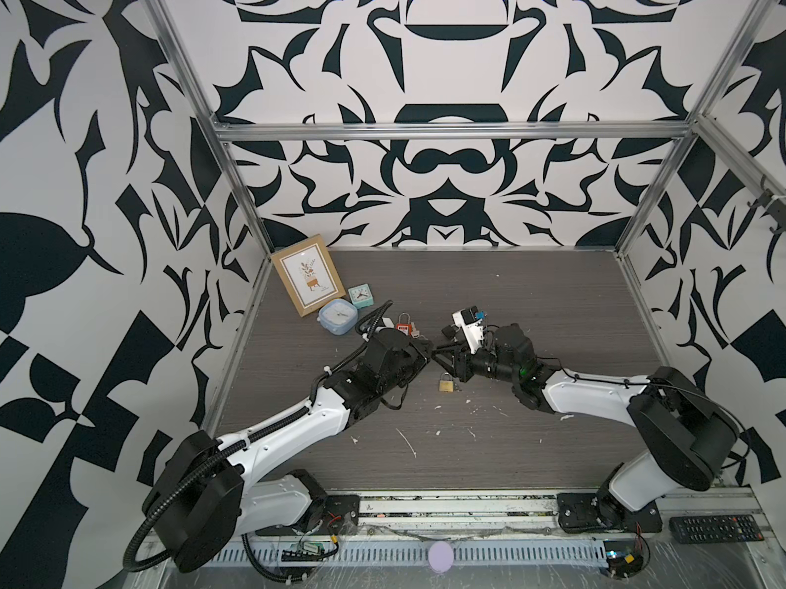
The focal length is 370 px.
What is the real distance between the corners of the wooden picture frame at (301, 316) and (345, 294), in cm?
13.8
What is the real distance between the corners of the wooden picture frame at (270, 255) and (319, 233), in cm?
13.9
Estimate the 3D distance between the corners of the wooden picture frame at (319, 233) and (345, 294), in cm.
19.0
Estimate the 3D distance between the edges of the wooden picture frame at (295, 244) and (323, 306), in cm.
19.1
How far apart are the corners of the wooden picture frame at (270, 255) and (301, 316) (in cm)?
19.0
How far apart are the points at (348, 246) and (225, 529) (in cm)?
94.3
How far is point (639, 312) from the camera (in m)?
1.12
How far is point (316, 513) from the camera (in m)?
0.66
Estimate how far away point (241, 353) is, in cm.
104.7
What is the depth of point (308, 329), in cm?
103.8
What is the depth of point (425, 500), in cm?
78.8
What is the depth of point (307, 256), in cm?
102.9
